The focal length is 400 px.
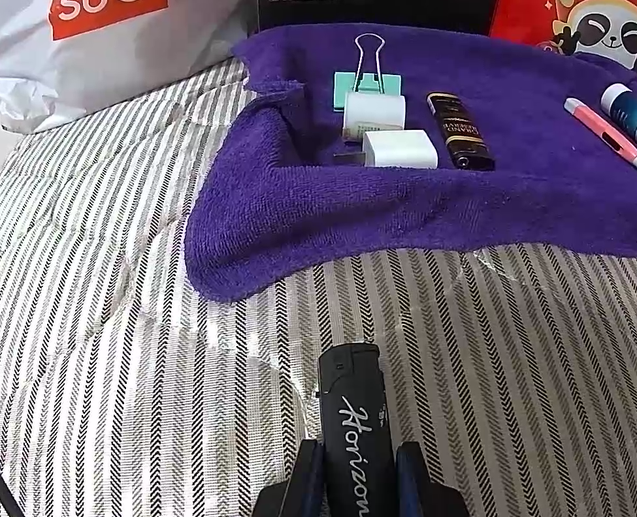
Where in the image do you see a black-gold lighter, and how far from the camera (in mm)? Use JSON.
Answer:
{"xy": [460, 130], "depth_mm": 210}

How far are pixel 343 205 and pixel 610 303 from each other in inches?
5.16

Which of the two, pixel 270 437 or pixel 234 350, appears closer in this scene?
pixel 270 437

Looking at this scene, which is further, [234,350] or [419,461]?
[234,350]

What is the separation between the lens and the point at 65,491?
10.5cm

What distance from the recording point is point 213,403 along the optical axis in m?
0.13

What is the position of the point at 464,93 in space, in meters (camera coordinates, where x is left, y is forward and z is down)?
(-0.102, 0.267, -0.128)

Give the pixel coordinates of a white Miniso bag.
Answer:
(102,8)

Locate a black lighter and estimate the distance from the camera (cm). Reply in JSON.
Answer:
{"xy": [360, 459], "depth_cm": 10.3}

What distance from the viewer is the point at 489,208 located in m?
0.15

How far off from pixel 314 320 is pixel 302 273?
24 mm

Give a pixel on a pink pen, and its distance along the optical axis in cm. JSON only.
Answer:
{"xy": [606, 134], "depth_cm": 23.6}

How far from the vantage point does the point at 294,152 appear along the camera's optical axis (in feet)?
0.57

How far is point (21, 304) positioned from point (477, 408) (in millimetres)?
213

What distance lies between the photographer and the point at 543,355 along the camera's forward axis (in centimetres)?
13.6

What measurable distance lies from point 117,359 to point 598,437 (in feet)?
0.62

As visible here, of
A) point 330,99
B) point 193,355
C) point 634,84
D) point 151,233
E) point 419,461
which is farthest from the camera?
point 634,84

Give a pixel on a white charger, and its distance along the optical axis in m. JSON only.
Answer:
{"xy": [401, 149], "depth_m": 0.169}

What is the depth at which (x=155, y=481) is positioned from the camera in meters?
0.11

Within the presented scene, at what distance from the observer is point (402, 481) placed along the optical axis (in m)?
0.09

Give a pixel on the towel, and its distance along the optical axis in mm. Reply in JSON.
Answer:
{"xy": [495, 204], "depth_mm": 151}

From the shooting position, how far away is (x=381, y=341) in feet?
0.47

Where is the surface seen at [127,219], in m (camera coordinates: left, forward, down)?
(0.099, 0.193, -0.025)
